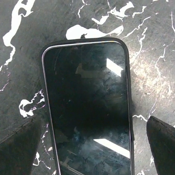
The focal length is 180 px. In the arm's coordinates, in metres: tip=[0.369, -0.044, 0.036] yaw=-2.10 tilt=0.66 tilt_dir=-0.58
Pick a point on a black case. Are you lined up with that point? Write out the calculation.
Black case: at (87, 118)
Spot straight below the gripper: (93, 117)
Gap right in the picture ≈ -0.004 m
Gap up in the picture ≈ 0.000 m
Picture right, in the arm's axes = (cos(yaw), sin(yaw)) = (cos(-2.10), sin(-2.10)) = (-0.505, -0.863)
Picture up, in the arm's axes = (-sin(yaw), cos(yaw)) = (0.863, -0.505)
Move = gap right × picture right + gap up × picture up = -0.004 × (-0.505, -0.863) + 0.000 × (0.863, -0.505) = (0.002, 0.003) m
Goal = tip + move = (0.369, -0.044) + (0.002, 0.003) = (0.371, -0.041) m
Distance to move = √(0.002² + 0.003²) = 0.004 m
Lined up (within 0.02 m)? 0.004 < 0.02, so yes
